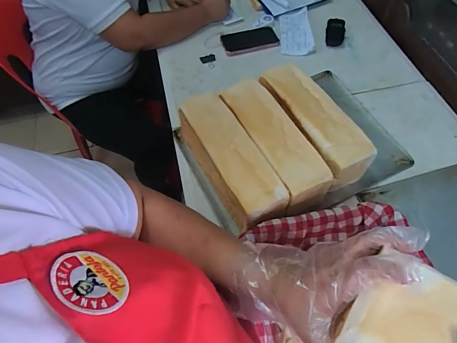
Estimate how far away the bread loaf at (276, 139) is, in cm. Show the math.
Edge pixels: (244, 80), (315, 205)
True span ≈ 30.5 cm
Span in the image = √((315 − 244)² + (205 − 80)²) = 144 px
Focal length ≈ 320 px
Depth = focal length × true span / span in the image = 320 × 30.5 / 144 = 67.8 cm
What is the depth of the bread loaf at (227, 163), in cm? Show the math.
Edge pixels: (190, 98), (269, 217)
True span ≈ 28.9 cm
Span in the image = √((269 − 190)² + (217 − 98)²) = 143 px
Depth = focal length × true span / span in the image = 320 × 28.9 / 143 = 64.7 cm
